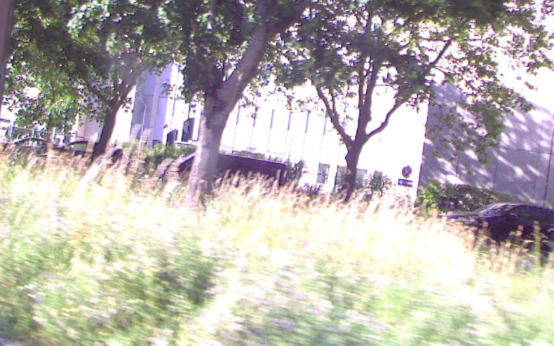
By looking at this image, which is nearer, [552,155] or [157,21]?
[157,21]

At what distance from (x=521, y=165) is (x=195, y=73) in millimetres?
23241

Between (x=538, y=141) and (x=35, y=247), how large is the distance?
30536 mm

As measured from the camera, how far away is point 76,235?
540 centimetres

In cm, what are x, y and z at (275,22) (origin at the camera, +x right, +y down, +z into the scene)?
(-2, -277, 1315)

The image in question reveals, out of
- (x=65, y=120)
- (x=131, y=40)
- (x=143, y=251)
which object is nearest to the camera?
(x=143, y=251)

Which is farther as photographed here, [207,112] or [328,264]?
[207,112]

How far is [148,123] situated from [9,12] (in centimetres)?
5465

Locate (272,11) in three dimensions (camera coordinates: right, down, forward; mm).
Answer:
(-86, -3251, 14401)

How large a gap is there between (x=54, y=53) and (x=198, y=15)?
8.36 m

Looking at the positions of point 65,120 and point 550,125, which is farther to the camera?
point 65,120

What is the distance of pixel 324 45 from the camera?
41.2 ft

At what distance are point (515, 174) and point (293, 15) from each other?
22554 mm

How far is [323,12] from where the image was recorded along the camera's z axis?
1299 cm

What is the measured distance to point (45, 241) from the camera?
5.57 metres

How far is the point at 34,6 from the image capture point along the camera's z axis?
19782mm

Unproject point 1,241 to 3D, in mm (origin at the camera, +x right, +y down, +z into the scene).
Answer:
(-2252, 540, 5726)

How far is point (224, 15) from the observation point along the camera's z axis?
14.2m

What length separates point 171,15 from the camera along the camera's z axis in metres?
13.2

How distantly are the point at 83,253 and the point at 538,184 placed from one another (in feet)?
99.2

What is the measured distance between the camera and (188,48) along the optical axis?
49.3 ft

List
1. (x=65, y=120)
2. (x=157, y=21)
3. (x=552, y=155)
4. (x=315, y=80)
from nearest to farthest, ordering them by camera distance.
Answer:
(x=315, y=80) → (x=157, y=21) → (x=552, y=155) → (x=65, y=120)

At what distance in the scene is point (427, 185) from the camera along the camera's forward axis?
102 ft
